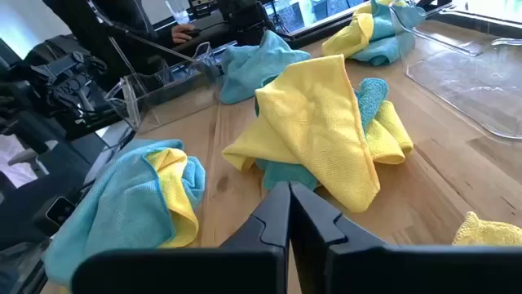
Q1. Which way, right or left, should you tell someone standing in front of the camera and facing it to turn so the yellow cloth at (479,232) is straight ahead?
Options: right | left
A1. left

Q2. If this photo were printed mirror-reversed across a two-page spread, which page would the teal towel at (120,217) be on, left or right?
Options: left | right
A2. right

